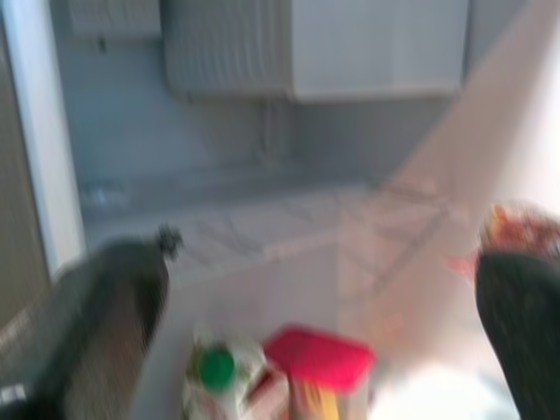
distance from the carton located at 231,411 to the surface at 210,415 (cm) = 2.3
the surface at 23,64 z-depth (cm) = 15.5
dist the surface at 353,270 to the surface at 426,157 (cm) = 14.4
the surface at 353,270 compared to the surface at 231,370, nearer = surface at 231,370
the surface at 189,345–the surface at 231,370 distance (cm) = 5.0
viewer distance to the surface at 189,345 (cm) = 39.5
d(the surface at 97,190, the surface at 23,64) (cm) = 27.8
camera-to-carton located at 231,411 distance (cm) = 35.2
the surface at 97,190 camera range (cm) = 42.1
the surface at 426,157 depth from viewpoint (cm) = 47.3
